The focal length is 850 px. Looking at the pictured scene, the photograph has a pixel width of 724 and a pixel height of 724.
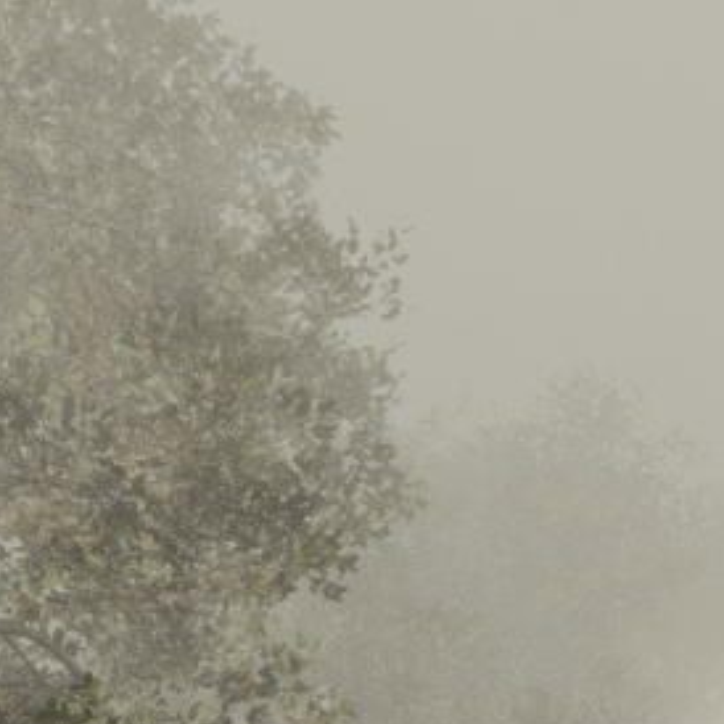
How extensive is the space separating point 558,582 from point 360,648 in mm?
6168

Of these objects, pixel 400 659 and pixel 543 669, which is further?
pixel 543 669

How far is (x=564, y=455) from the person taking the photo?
23.7 m

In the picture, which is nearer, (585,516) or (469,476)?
(585,516)

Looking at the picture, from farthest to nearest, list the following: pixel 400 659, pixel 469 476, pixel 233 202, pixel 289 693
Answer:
pixel 469 476, pixel 400 659, pixel 233 202, pixel 289 693

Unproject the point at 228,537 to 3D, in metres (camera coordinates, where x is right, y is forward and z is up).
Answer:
(-1.15, 7.91, -1.67)

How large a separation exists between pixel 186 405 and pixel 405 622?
13.7 m

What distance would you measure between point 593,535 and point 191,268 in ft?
53.7

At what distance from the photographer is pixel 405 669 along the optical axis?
20.2 m

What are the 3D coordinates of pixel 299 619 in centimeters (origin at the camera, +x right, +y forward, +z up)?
(-161, 2328, -728)

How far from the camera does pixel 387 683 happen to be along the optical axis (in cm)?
1964

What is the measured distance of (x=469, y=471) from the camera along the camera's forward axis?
24.9 meters

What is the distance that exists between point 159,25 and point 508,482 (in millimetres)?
15126

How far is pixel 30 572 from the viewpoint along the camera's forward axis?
24.6 ft

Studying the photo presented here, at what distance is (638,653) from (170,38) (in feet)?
94.2

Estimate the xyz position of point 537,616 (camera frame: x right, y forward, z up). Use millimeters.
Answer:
(5965, 27205, -8797)

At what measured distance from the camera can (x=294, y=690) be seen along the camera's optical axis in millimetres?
8248

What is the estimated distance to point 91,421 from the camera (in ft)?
25.8

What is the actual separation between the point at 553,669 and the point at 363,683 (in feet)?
25.2

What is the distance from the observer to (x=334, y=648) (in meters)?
19.7

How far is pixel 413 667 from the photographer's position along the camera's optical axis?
21099mm

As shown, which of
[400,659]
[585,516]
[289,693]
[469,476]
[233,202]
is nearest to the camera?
[289,693]

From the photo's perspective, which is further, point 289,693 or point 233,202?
point 233,202
